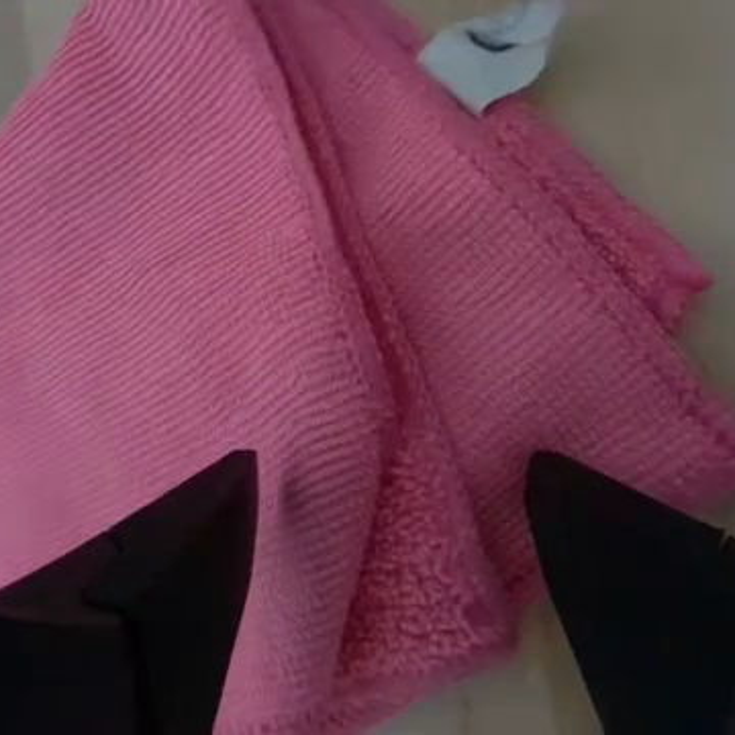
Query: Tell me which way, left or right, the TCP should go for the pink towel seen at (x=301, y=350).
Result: Left
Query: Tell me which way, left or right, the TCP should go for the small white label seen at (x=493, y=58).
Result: Right
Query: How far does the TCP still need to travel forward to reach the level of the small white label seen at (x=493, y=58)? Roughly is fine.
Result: 0.03 m
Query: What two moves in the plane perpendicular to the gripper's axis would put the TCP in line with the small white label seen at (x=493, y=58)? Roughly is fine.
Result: Right: 0.01 m / up: 0.07 m
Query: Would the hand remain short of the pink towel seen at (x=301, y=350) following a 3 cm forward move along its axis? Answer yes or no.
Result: No
